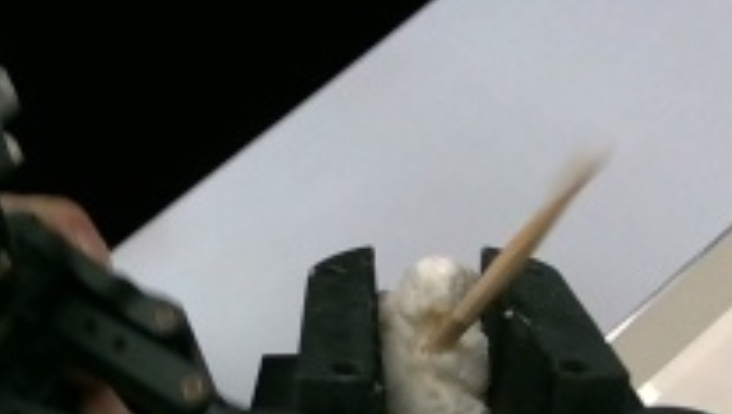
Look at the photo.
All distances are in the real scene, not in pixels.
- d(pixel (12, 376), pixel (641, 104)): 25 cm
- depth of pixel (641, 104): 32 cm
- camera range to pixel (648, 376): 22 cm
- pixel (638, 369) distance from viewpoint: 22 cm
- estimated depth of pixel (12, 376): 18 cm
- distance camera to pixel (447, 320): 9 cm
